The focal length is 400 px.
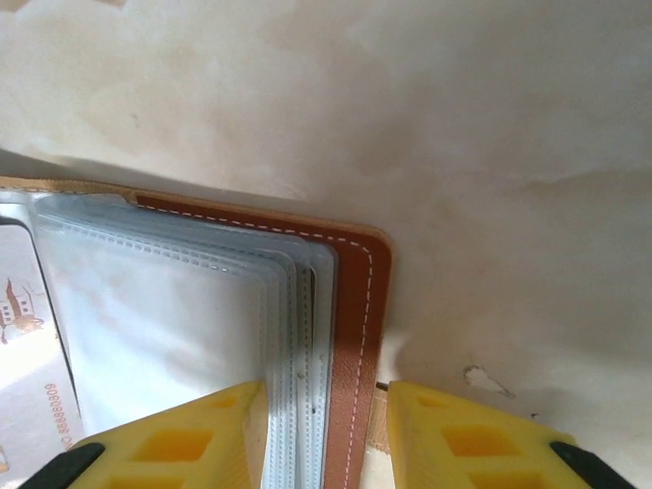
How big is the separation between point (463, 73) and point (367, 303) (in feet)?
0.15

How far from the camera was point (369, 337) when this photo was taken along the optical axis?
8.6cm

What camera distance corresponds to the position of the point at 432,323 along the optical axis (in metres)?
0.09

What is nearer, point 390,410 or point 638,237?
point 638,237

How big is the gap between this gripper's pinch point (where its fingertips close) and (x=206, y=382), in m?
0.03

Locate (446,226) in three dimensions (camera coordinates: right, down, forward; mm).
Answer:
(23, -4, 75)

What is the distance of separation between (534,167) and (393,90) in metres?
0.03

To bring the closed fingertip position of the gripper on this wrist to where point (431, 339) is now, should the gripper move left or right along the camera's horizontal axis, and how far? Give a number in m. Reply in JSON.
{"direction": "right", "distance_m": 0.022}

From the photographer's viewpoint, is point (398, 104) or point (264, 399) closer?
point (398, 104)

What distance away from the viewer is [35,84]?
87mm

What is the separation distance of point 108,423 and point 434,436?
0.319 feet

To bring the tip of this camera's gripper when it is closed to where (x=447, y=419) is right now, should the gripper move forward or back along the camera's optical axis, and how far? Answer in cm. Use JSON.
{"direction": "back", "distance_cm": 2.2}

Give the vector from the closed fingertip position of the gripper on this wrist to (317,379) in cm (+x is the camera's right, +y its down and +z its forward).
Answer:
(-0.3, -0.6, -0.2)

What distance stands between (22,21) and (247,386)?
0.09 m

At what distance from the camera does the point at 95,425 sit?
0.390 feet

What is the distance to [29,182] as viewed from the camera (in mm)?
96

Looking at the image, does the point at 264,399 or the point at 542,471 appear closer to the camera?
the point at 542,471

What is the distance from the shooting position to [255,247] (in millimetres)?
79

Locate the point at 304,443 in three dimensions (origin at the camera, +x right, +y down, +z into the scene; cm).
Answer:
(-0.6, 4.9, 10.1)

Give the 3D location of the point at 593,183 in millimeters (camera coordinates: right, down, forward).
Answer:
(43, -11, 64)

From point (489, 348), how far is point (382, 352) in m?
0.02

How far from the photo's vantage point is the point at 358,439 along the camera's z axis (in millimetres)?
101

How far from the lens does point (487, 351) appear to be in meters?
0.09

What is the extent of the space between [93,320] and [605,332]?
0.371 ft

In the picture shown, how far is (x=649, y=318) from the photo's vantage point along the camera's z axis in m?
0.07
